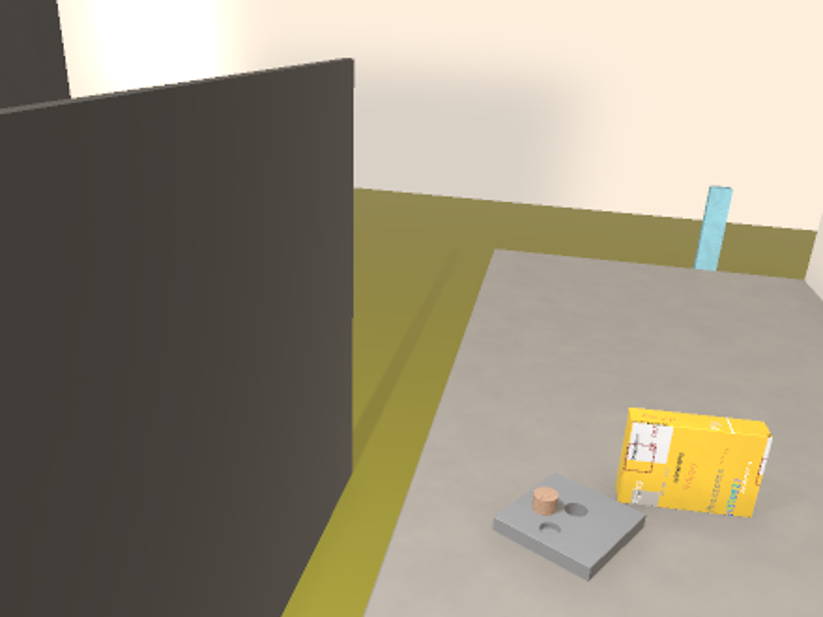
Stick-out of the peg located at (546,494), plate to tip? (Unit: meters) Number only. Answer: 0.02
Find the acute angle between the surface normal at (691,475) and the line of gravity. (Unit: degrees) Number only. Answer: 90
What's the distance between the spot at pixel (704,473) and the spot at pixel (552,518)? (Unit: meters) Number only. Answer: 0.17
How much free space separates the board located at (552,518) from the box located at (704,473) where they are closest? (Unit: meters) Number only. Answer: 0.02
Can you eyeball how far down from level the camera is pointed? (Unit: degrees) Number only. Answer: 21
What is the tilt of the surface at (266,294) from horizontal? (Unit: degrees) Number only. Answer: 90
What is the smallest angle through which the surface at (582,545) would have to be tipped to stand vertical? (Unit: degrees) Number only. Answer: 90
